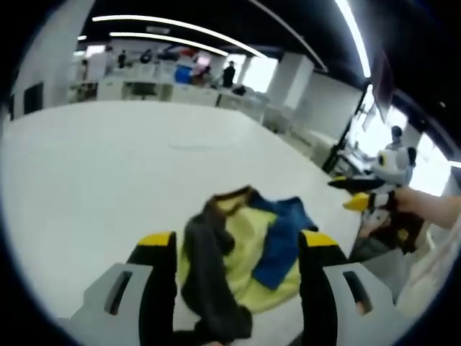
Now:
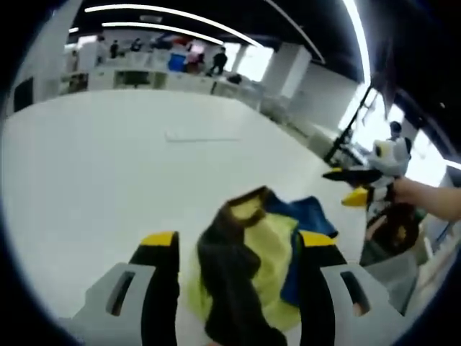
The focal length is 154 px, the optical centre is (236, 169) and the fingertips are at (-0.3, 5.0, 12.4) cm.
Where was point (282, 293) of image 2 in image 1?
[253, 273]
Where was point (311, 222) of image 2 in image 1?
[289, 216]
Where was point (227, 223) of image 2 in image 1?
[212, 212]
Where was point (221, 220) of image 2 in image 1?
[208, 210]
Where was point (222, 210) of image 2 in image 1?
[209, 202]
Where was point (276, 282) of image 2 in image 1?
[246, 260]
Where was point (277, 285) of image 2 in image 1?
[248, 264]
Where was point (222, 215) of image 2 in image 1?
[208, 206]
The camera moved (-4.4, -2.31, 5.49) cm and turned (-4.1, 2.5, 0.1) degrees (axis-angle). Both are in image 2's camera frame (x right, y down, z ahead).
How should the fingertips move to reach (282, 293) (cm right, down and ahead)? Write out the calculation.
Match in image 1: (253, 273)
Lens distortion: too large to triangulate
Depth by eye ≈ 15.8 cm
Right of the camera ≈ 6.5 cm
Down from the camera ≈ 17.8 cm
From the fingertips = (right, down, depth) − fingertips = (6.5, 17.8, 15.8) − (-0.3, 5.0, 12.4) = (6.8, 12.8, 3.4) cm
Between the fingers? no
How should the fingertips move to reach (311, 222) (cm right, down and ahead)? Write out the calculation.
Match in image 1: (289, 216)
Lens distortion: too large to triangulate
Depth by eye ≈ 25.8 cm
Right of the camera ≈ 14.5 cm
Down from the camera ≈ 10.3 cm
From the fingertips = (right, down, depth) − fingertips = (14.5, 10.3, 25.8) − (-0.3, 5.0, 12.4) = (14.8, 5.3, 13.4) cm
Between the fingers? no
